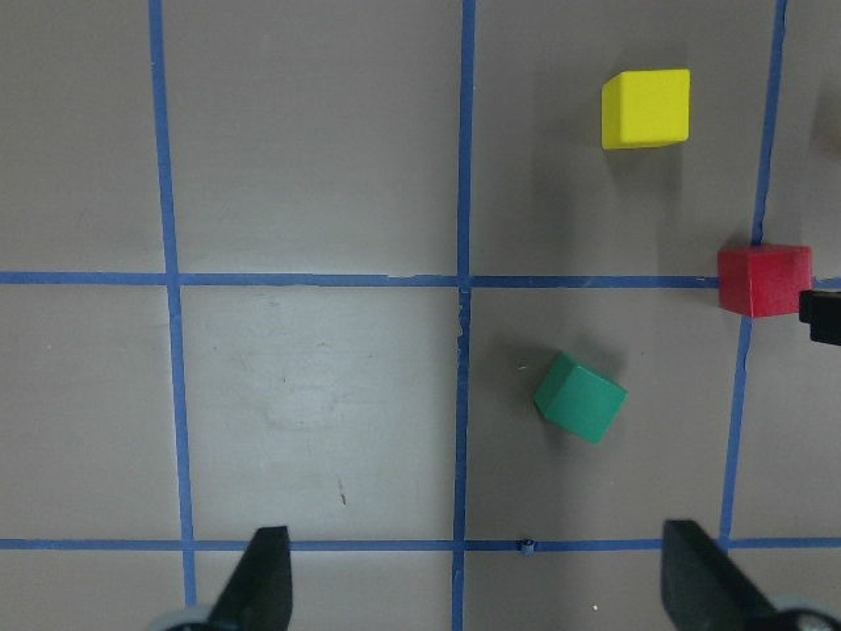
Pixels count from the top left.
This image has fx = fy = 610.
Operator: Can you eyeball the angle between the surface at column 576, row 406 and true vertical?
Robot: 89°.
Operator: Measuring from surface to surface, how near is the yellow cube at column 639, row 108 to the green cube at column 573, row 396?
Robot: 162 mm.
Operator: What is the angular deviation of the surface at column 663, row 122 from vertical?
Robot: 89°.
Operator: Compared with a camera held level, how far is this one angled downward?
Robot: 80°.
